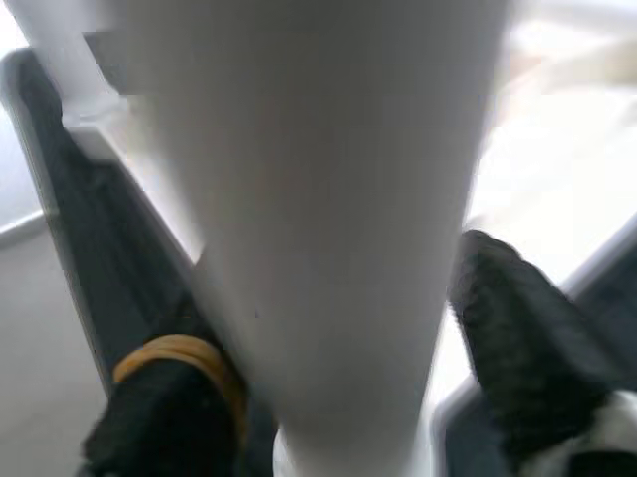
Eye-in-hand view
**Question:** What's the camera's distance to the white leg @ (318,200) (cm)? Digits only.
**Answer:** 6.0

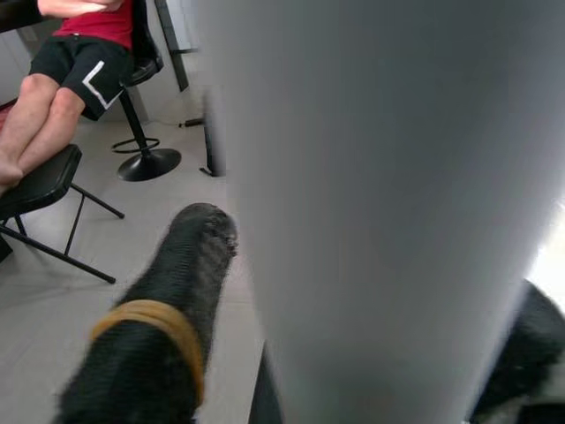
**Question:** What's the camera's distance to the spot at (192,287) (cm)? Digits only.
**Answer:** 6.7

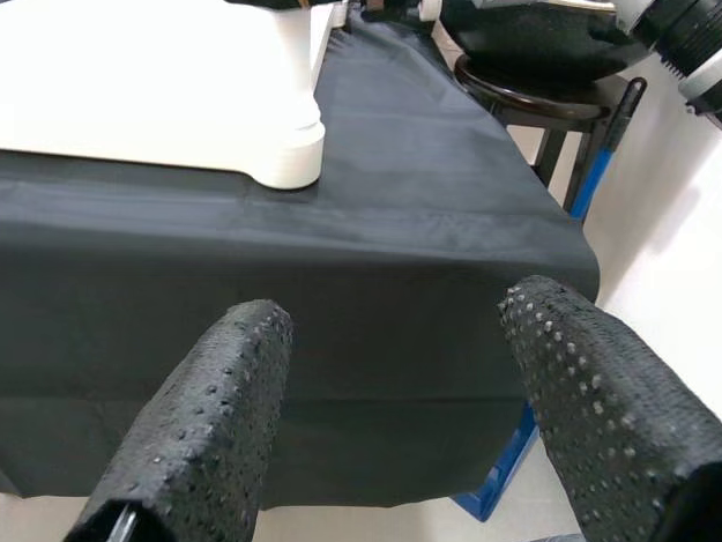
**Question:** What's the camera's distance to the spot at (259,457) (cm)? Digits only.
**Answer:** 7.6

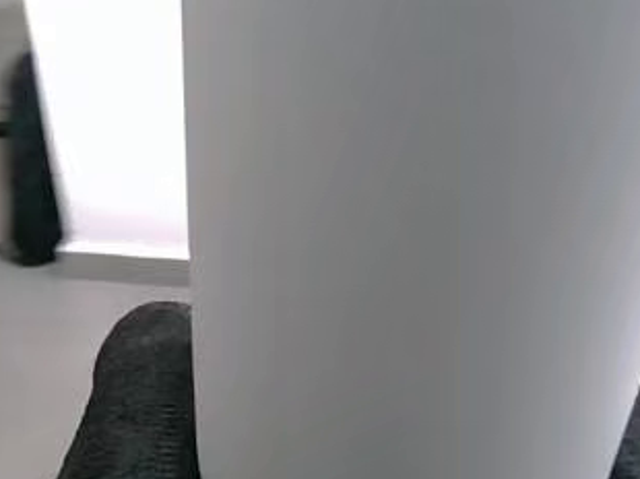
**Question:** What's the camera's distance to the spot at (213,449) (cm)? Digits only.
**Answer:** 6.0

